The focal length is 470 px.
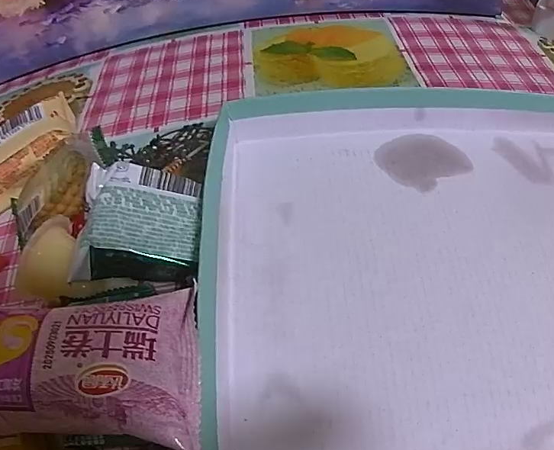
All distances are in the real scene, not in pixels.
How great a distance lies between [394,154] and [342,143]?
0.102 feet

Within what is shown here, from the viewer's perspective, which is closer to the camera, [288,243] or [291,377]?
[291,377]

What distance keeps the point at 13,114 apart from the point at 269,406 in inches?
13.32

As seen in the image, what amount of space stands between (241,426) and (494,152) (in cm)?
21.4

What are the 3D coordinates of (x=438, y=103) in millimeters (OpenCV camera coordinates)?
(96, -78, 270)

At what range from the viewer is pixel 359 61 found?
1.101ft

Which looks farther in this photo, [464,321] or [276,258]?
[276,258]

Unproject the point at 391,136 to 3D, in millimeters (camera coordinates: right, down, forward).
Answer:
(68, -56, 277)

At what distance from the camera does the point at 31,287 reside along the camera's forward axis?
204mm

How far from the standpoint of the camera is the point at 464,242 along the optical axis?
0.739 feet

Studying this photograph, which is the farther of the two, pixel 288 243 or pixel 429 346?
pixel 288 243

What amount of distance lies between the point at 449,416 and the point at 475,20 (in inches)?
14.13

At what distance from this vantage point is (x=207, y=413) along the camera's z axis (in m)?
0.161

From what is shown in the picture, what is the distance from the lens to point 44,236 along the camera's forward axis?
212mm

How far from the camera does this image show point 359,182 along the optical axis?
25.5cm

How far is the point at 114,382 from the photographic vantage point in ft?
0.460

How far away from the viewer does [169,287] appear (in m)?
0.204

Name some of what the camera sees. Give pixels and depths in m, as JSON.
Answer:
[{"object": "purple pillow pack", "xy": [80, 379], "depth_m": 0.140}, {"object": "green foil pack", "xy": [144, 223], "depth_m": 0.213}]
